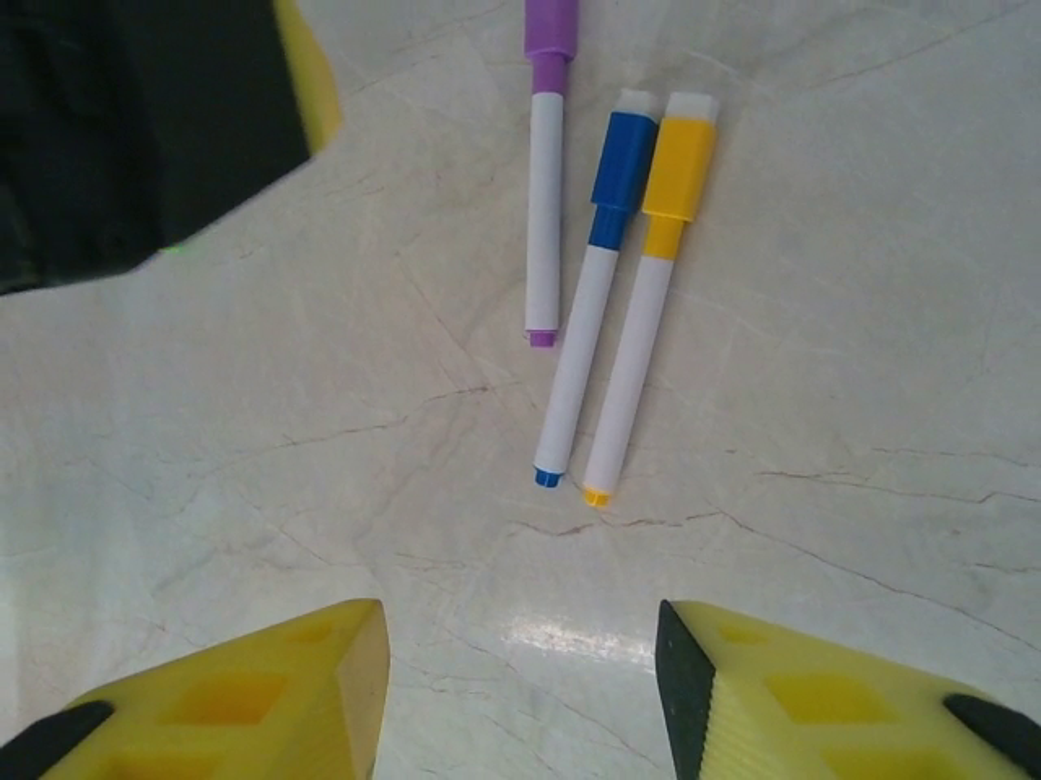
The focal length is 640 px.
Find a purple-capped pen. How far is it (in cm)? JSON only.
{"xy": [550, 28], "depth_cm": 17.6}
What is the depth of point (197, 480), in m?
0.296
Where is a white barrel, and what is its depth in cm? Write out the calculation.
Pixel: (653, 277)
Endpoints: (597, 493), (658, 259)
Apparent size = sqrt((658 - 597)^2 + (493 - 259)^2) = 242 px
Actual size ≈ 6.8 cm
Distance from the camera = focal length * actual size / apparent size = 640 * 6.8 / 242 = 18.0 cm
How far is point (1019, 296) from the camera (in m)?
0.139
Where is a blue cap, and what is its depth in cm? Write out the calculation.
Pixel: (630, 138)
Endpoints: (605, 248), (641, 93)
Apparent size = sqrt((641 - 605)^2 + (248 - 93)^2) = 159 px
Actual size ≈ 4.3 cm
Distance from the camera = focal length * actual size / apparent size = 640 * 4.3 / 159 = 17.3 cm
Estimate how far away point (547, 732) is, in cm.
21.2
